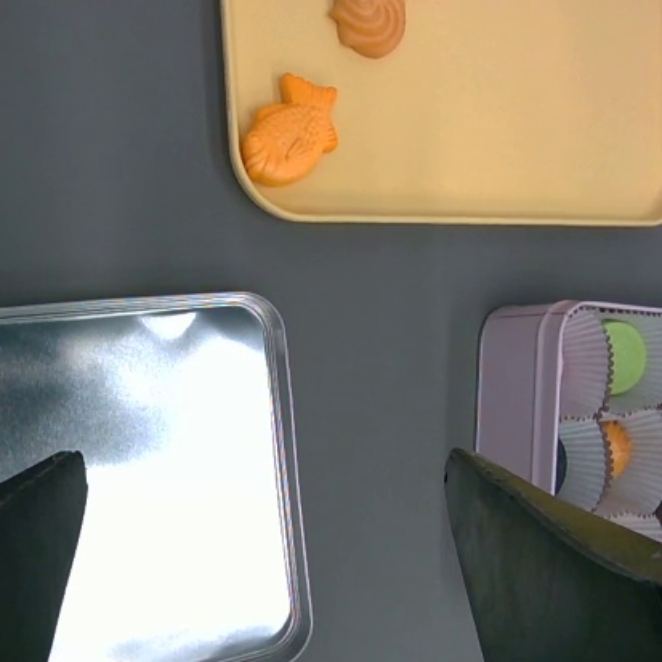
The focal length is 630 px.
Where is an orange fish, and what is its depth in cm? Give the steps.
Location: (292, 132)
Endpoints: (255, 115), (329, 152)
Apparent span = √((329 − 255)² + (152 − 115)²) = 83 px
Real span ≈ 3.8 cm
Distance from the camera = focal length × real span ÷ apparent span = 630 × 3.8 ÷ 83 = 28.8 cm
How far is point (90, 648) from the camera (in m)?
0.286
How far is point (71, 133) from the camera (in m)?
0.270
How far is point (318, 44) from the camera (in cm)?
30.8
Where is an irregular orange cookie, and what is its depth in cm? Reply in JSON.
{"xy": [371, 24], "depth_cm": 30.6}
